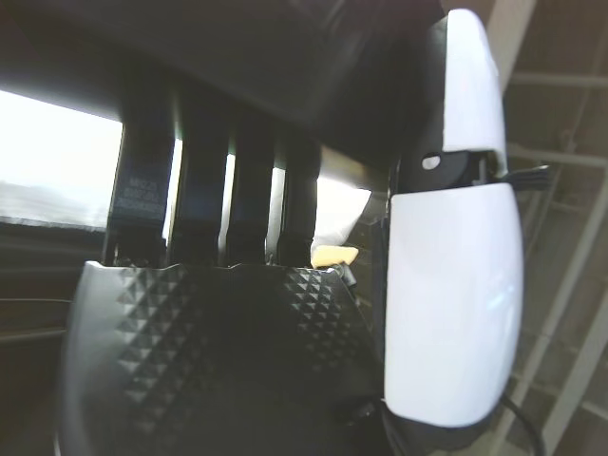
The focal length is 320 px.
Q1. Distance of the point at 564,166 relative to the point at 559,84?
[A] 1.0 ft [B] 1.6 ft
A1. [B] 1.6 ft

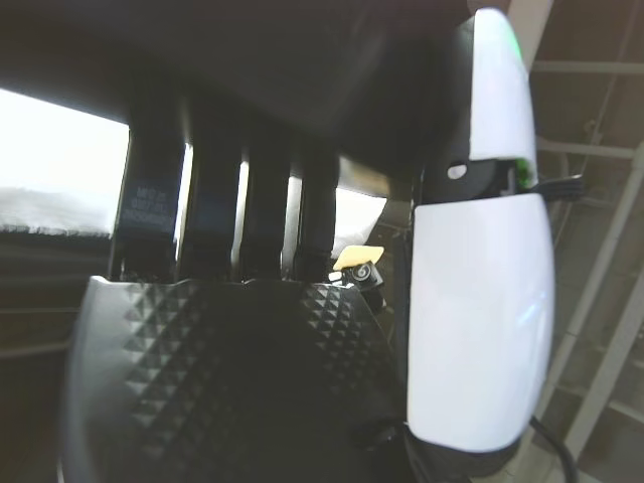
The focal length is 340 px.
Q2. Distance of the point at 571,89 relative to the point at 81,182?
[A] 8.1 ft [B] 24.2 ft [C] 11.6 ft [D] 16.8 ft
A2. [A] 8.1 ft

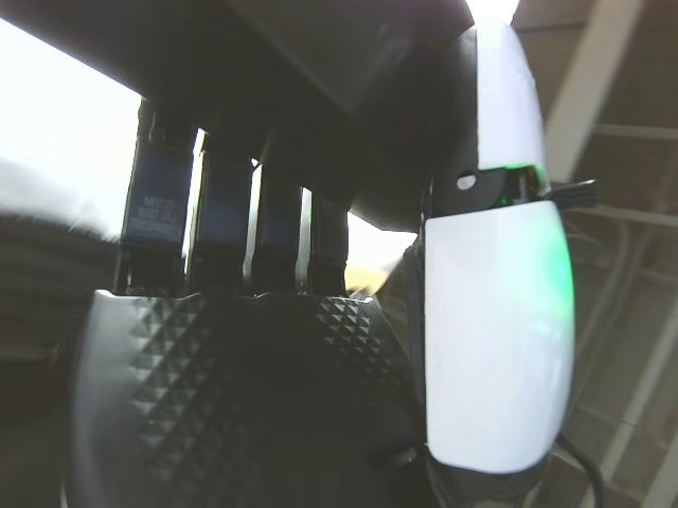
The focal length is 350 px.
Q3. Distance of the point at 24,372 relative to the point at 636,57?
[A] 9.6 ft [B] 6.5 ft
A3. [A] 9.6 ft

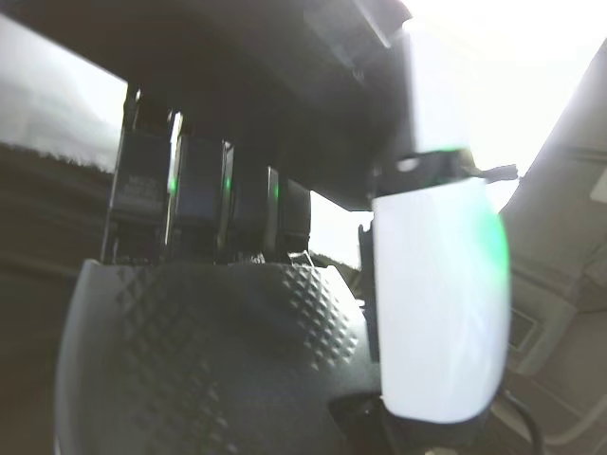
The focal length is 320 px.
Q4. Distance of the point at 526,249 relative to the point at 574,112?
[A] 4.3 ft [B] 7.8 ft [C] 1.3 ft [D] 2.4 ft
A4. [D] 2.4 ft

